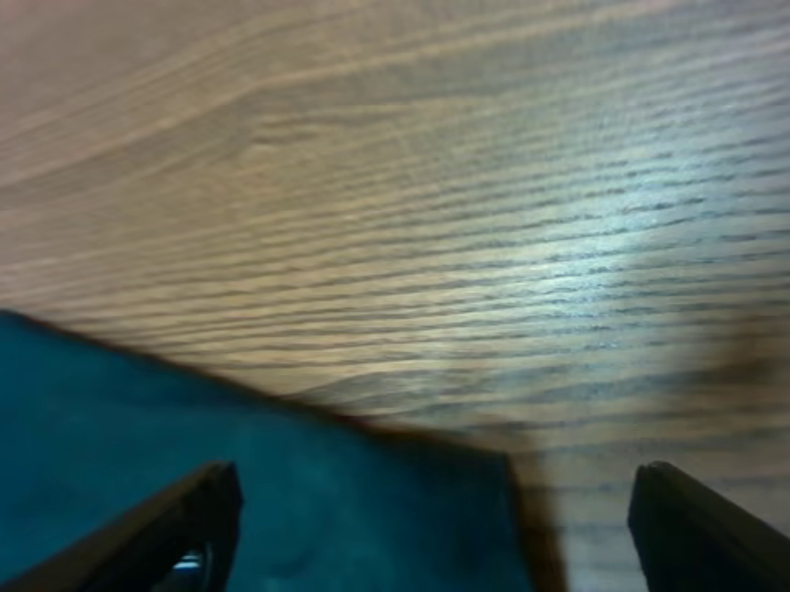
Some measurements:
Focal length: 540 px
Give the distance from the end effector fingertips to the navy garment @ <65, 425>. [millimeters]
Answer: about 211 mm
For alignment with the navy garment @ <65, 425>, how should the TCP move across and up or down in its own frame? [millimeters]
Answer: left by 161 mm / down by 76 mm
